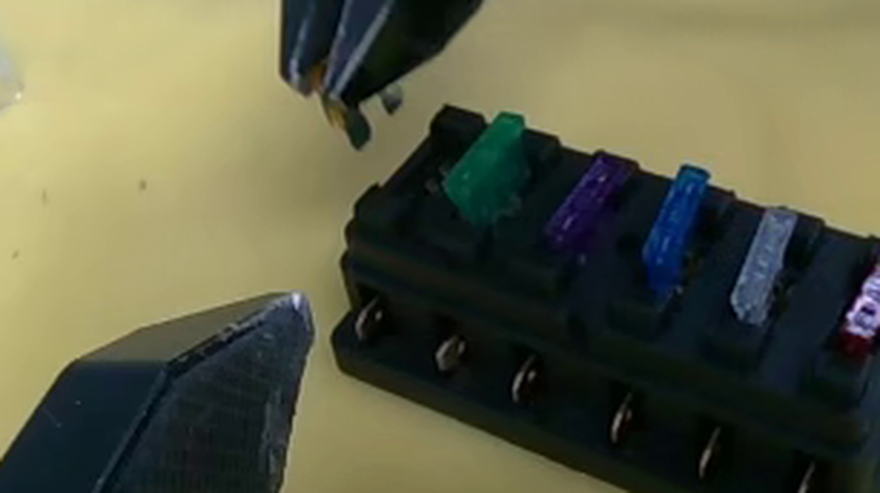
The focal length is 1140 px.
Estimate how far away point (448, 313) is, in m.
0.181
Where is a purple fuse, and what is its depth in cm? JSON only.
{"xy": [580, 213], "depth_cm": 17.2}
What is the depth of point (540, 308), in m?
0.168
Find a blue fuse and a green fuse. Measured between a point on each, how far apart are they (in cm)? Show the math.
Blue fuse: pixel (663, 250), depth ≈ 16.5 cm
Green fuse: pixel (485, 179), depth ≈ 17.5 cm
Offset in the image plane ≈ 2.9 cm
Depth offset = 17.5 - 16.5 = 1.0 cm
Distance = √(offset in the image plane² + depth offset²) = √(2.9² + 1.0²) = 3.1 cm
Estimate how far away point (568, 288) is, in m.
0.170
